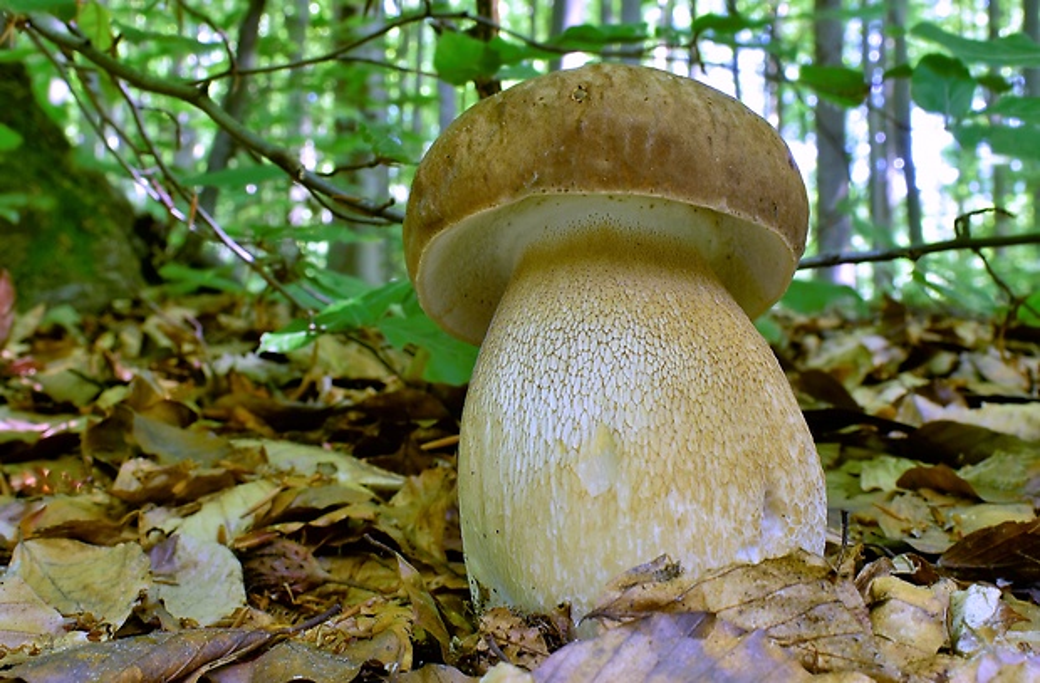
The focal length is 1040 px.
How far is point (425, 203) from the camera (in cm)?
29.6
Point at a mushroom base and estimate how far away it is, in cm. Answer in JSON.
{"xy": [626, 428], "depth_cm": 27.5}
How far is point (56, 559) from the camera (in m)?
0.296
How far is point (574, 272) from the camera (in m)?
0.303
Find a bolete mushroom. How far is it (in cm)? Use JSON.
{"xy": [616, 331], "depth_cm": 29.0}
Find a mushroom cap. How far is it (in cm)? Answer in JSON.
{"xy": [609, 165], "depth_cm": 26.8}
